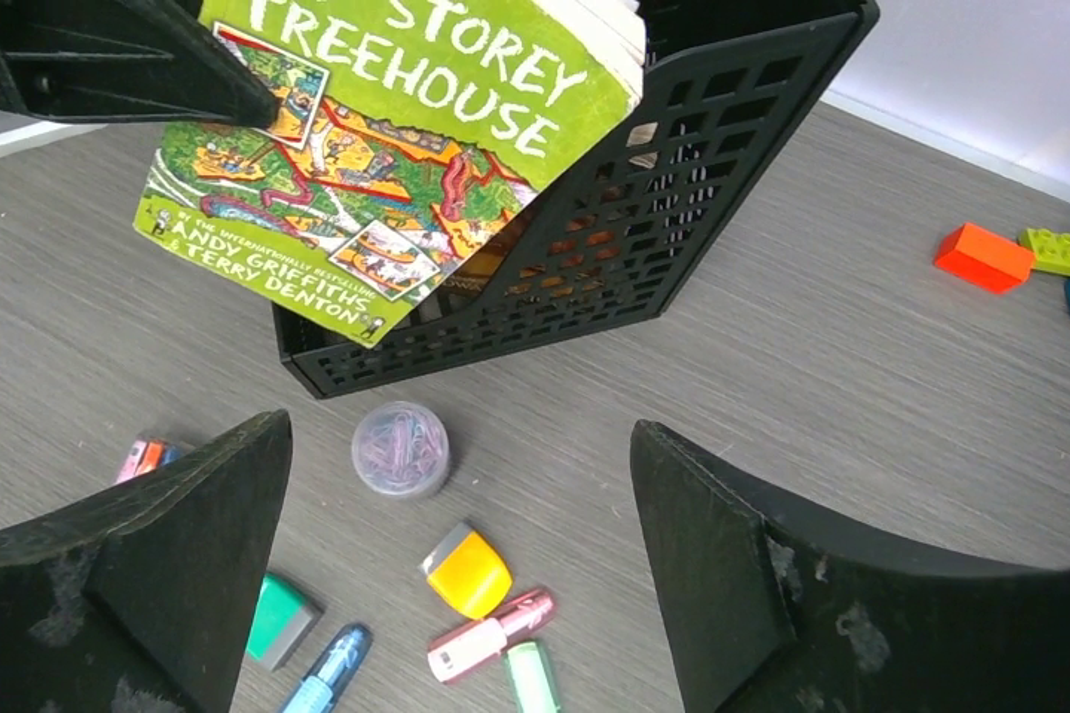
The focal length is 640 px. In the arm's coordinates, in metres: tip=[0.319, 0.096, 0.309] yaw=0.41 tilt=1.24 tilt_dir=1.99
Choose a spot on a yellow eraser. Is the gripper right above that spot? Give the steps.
Yellow eraser: pixel (462, 568)
Spot straight below the gripper: (470, 537)
Error right in the image ≈ -0.005 m
Error up in the image ≈ -0.019 m
Image right, in the arm's axes = (cos(yaw), sin(yaw)) = (cos(0.41), sin(0.41)) = (0.917, 0.399)
Image up, in the arm's axes = (-sin(yaw), cos(yaw)) = (-0.399, 0.917)
Move = error right * image right + error up * image up = -0.005 * (0.917, 0.399) + (-0.019) * (-0.399, 0.917) = (0.003, -0.019) m
Target = tip + move = (0.319, 0.096) + (0.003, -0.019) = (0.322, 0.077) m
Distance to move = sqrt(0.003^2 + (-0.019)^2) = 0.019 m
Lined up (within 0.02 m)? 0.019 < 0.02, so yes
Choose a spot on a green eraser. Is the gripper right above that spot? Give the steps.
Green eraser: pixel (287, 615)
Spot straight below the gripper: (470, 537)
Error right in the image ≈ -0.112 m
Error up in the image ≈ -0.047 m
Image right, in the arm's axes = (cos(yaw), sin(yaw)) = (cos(0.41), sin(0.41)) = (0.917, 0.399)
Image up, in the arm's axes = (-sin(yaw), cos(yaw)) = (-0.399, 0.917)
Move = error right * image right + error up * image up = -0.112 * (0.917, 0.399) + (-0.047) * (-0.399, 0.917) = (-0.084, -0.088) m
Target = tip + move = (0.319, 0.096) + (-0.084, -0.088) = (0.235, 0.008) m
Distance to move = sqrt((-0.084)^2 + (-0.088)^2) = 0.122 m
Lined up (within 0.02 m)? 0.122 >= 0.02, so no
